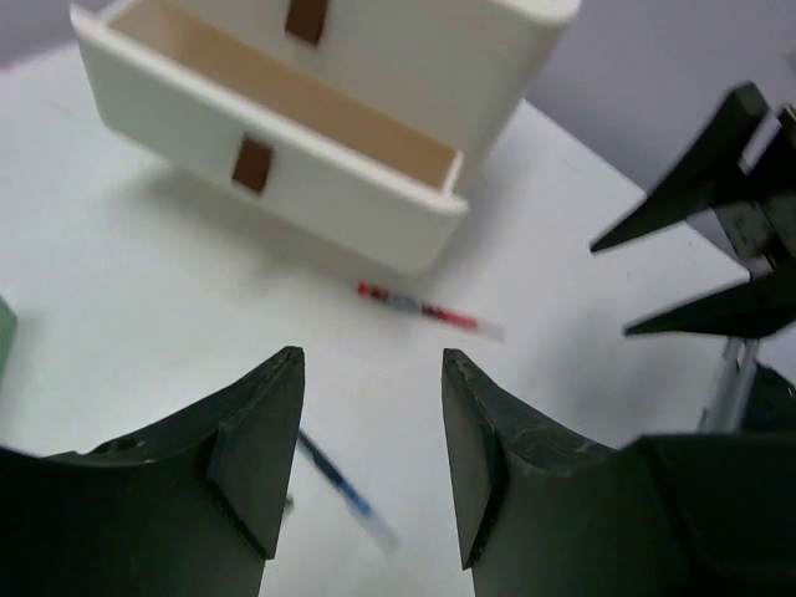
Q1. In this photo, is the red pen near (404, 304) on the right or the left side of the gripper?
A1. Right.

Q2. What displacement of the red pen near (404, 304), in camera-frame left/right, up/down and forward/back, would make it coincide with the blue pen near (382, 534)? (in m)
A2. 0.019 m to the left, 0.163 m down and 0.093 m back.

